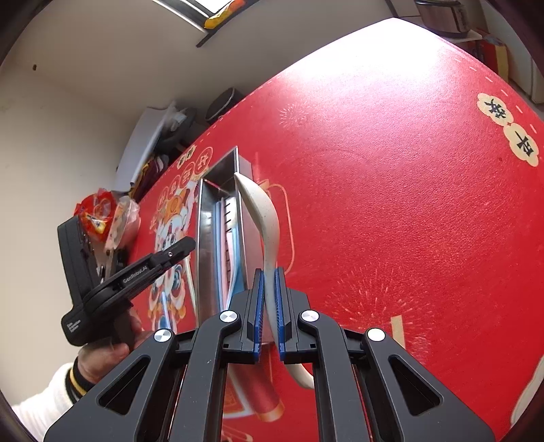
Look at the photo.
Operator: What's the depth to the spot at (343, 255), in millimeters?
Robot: Approx. 190 mm.
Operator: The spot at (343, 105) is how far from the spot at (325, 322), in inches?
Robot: Approx. 11.3 in.
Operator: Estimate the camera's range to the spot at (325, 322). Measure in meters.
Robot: Approx. 0.071 m.
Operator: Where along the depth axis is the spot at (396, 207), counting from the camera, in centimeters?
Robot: Approx. 17.0 cm.
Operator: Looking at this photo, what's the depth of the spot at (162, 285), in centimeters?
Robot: Approx. 41.4 cm.
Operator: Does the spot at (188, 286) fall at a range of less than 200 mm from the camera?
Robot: No.
